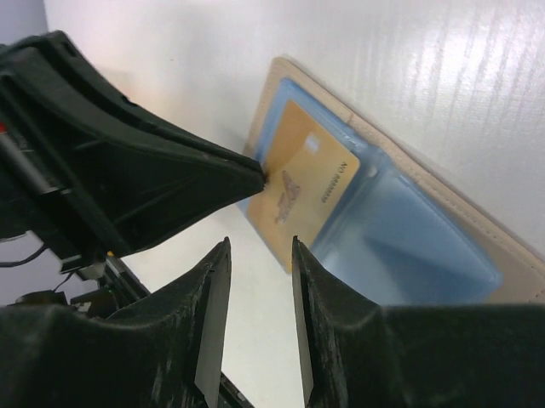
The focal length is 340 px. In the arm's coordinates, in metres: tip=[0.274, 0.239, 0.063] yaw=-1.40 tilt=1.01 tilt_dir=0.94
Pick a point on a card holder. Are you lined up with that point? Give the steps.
Card holder: at (385, 238)
Where the gripper would land, going straight down: (317, 232)
Offset right in the image ~ 0.036 m
Offset up in the image ~ 0.004 m
Image right, in the arm's axes = (cos(yaw), sin(yaw)) = (cos(-1.40), sin(-1.40)) = (0.170, -0.985)
Image up, in the arm's axes = (-sin(yaw), cos(yaw)) = (0.985, 0.170)
Move = offset right * image right + offset up * image up = 0.036 * (0.170, -0.985) + 0.004 * (0.985, 0.170) = (0.010, -0.035) m
Target = tip + move = (0.274, 0.239) + (0.010, -0.035) = (0.284, 0.204) m
Length of the move = sqrt(0.010**2 + (-0.035)**2) = 0.036 m
Lined up (within 0.02 m)? 0.036 >= 0.02, so no
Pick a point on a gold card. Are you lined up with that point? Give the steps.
Gold card: at (311, 169)
Where the gripper would land, going straight down: (317, 232)
Offset right in the image ~ -0.004 m
Offset up in the image ~ 0.032 m
Image right, in the arm's axes = (cos(yaw), sin(yaw)) = (cos(-1.40), sin(-1.40)) = (0.170, -0.985)
Image up, in the arm's axes = (-sin(yaw), cos(yaw)) = (0.985, 0.170)
Move = offset right * image right + offset up * image up = -0.004 * (0.170, -0.985) + 0.032 * (0.985, 0.170) = (0.031, 0.009) m
Target = tip + move = (0.274, 0.239) + (0.031, 0.009) = (0.305, 0.248) m
Length of the move = sqrt(0.031**2 + 0.009**2) = 0.032 m
Lined up (within 0.02 m)? 0.032 >= 0.02, so no
